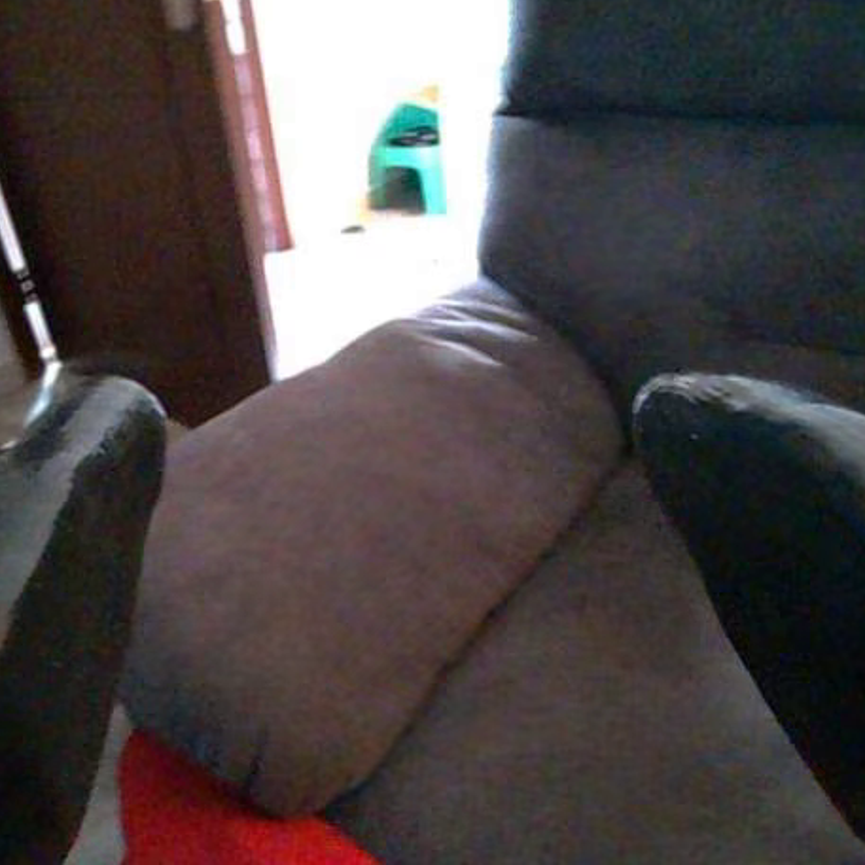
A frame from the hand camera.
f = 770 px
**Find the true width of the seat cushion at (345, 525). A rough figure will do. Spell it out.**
Ten inches

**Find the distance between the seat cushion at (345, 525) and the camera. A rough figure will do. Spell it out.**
Twenty-one inches

